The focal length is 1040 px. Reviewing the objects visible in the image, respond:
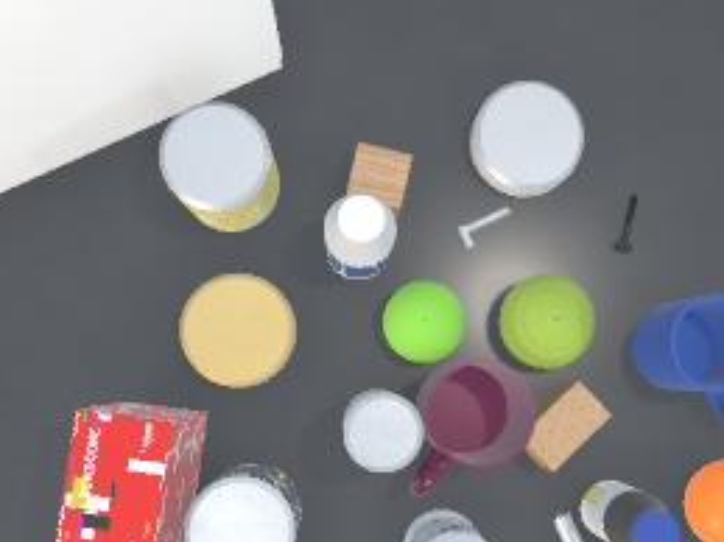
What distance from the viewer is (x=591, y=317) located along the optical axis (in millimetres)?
765

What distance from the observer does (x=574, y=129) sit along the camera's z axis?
0.798 metres

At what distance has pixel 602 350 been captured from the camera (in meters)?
0.817

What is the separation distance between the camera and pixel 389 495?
803mm

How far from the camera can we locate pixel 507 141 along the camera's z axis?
0.796m

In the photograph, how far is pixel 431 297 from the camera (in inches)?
30.12

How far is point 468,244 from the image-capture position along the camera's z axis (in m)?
0.817

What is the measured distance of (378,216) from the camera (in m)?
0.665
